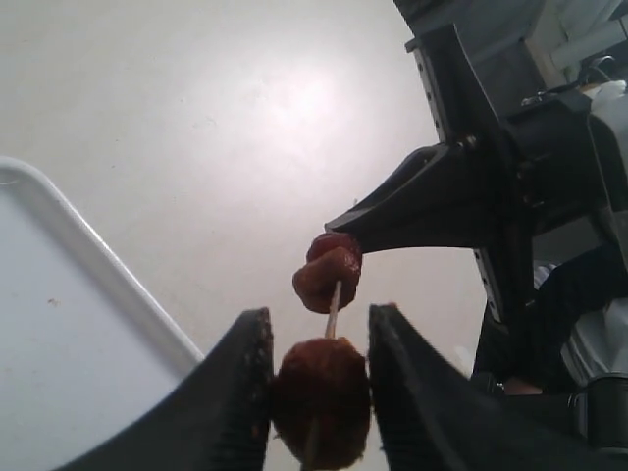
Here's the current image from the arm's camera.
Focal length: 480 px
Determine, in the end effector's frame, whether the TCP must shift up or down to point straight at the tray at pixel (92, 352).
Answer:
Down
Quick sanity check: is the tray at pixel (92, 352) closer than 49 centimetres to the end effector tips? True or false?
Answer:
True
